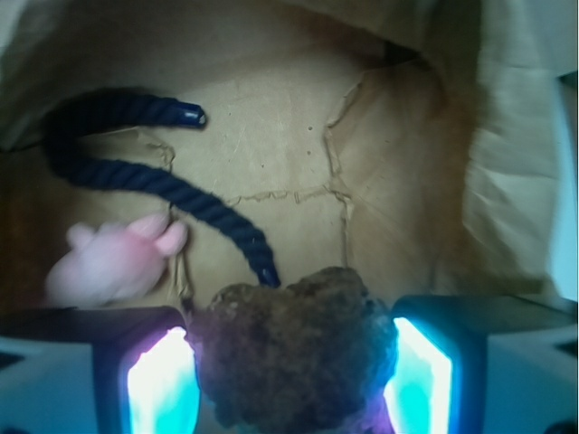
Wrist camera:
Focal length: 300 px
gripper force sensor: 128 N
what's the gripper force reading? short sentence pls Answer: The gripper force reads 128 N.
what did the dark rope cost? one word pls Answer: Unknown
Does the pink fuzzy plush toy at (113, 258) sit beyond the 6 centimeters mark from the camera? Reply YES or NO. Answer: YES
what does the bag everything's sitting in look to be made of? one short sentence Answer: It looks like brown paper.
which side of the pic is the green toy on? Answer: left, but it's pink
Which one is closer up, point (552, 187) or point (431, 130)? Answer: point (552, 187)
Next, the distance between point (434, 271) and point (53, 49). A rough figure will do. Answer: around 24 centimeters
